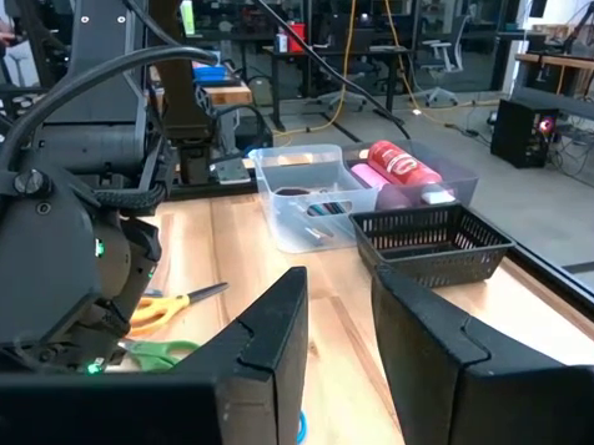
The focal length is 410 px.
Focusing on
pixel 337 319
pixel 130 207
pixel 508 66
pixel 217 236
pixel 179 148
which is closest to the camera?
pixel 130 207

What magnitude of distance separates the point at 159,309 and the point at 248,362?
373mm

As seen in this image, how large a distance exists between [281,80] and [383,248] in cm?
488.4

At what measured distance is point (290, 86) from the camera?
5.098 metres

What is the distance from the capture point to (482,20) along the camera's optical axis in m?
4.656

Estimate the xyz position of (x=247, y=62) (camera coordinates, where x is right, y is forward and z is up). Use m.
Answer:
(-0.546, 4.532, 1.782)

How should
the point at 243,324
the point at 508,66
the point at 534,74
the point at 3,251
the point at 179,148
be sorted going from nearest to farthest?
1. the point at 243,324
2. the point at 3,251
3. the point at 179,148
4. the point at 534,74
5. the point at 508,66

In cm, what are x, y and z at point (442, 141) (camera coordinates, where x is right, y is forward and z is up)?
(150.1, 413.0, 83.7)

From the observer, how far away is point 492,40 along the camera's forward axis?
4876 millimetres

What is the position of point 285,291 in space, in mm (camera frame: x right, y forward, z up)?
(-3, 91, -15)

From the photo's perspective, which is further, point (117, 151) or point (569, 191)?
point (569, 191)

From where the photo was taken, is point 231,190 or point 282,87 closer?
point 231,190

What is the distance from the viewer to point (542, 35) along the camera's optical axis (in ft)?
11.645

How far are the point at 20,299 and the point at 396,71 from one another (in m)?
5.344

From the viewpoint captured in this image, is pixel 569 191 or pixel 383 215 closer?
pixel 383 215

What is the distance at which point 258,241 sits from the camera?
1.779 ft

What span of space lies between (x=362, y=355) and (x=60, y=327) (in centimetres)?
26.2

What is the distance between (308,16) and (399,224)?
406.6cm

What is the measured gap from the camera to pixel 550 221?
251.2cm

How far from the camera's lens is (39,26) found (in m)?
1.526

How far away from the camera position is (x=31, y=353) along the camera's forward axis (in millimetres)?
162

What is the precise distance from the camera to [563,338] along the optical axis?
371mm

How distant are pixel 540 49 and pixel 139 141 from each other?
13.766ft
